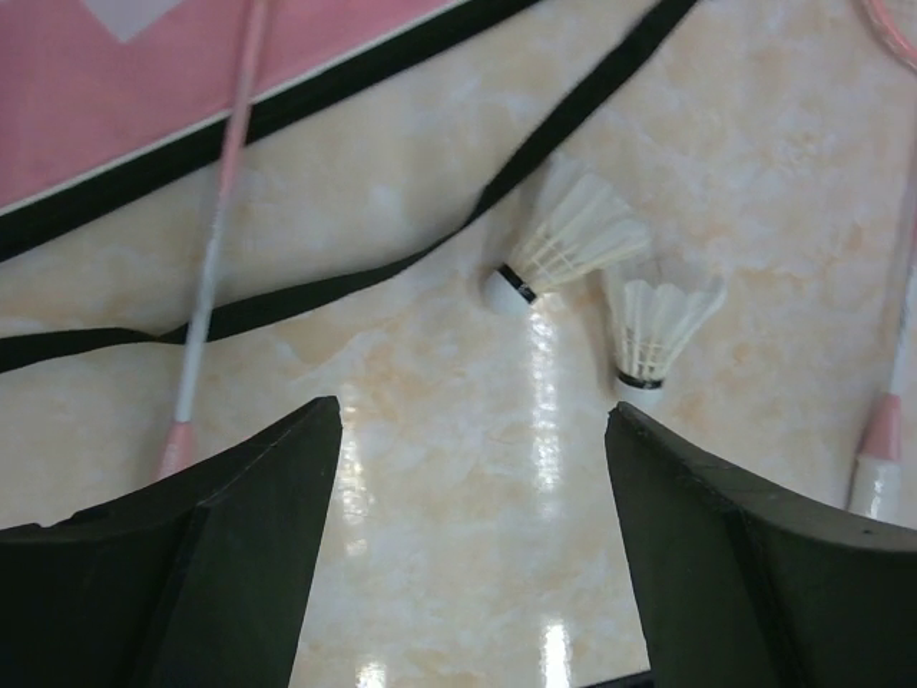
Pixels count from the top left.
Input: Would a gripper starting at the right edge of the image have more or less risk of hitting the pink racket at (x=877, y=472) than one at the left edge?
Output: More.
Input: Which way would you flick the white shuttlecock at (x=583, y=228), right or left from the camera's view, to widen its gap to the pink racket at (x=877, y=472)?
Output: Left.
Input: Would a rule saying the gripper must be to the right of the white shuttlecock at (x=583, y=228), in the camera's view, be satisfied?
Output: No.
